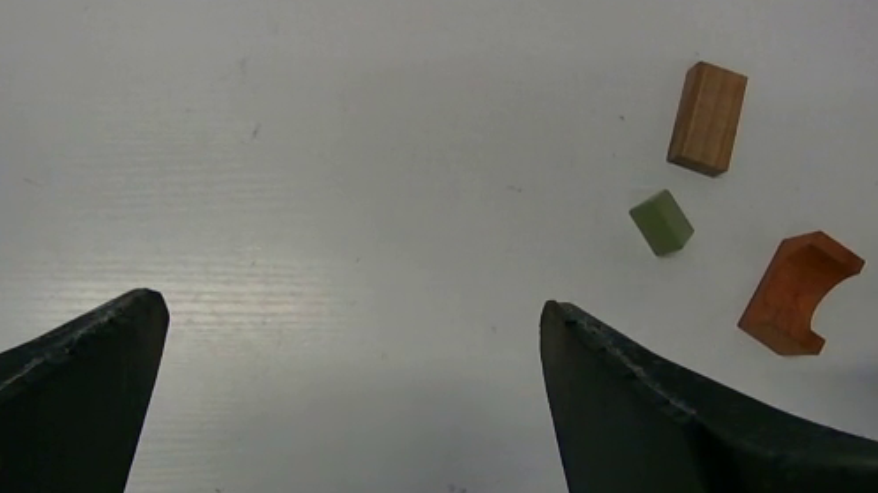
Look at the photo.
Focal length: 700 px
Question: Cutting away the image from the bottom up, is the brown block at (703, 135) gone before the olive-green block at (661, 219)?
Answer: no

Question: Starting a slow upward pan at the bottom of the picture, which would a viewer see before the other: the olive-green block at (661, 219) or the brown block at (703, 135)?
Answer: the olive-green block

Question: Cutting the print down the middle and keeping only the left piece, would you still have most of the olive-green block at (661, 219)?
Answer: no

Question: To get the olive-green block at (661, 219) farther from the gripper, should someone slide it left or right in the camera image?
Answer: right

